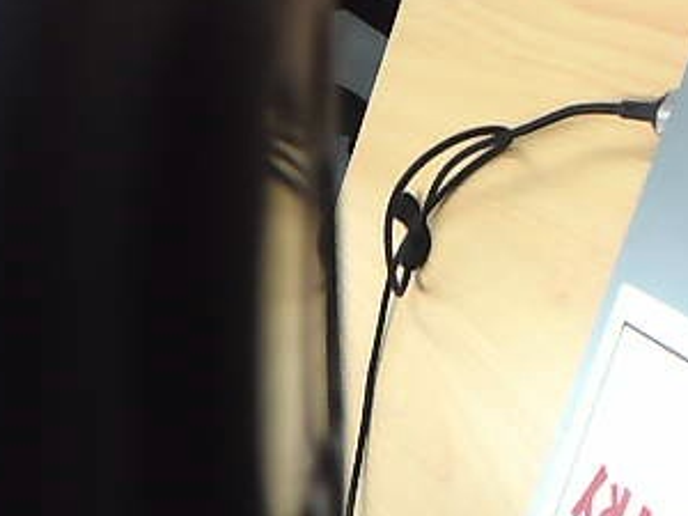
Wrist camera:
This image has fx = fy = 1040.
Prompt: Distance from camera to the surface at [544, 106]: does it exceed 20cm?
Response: Yes

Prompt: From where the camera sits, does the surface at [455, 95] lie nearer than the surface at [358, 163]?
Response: Yes

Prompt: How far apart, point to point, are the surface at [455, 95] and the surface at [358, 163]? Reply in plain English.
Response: In the real scene, the surface at [455, 95] and the surface at [358, 163] are separated by 14.4cm, point to point.

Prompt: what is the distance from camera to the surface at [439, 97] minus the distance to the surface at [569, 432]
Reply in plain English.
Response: Along the optical axis, the surface at [439, 97] is offset behind the surface at [569, 432] by 24.1cm.

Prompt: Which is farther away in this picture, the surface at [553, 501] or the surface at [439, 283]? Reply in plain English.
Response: In terms of distance to the camera, between the surface at [553, 501] and the surface at [439, 283] the larger belongs to the surface at [439, 283].

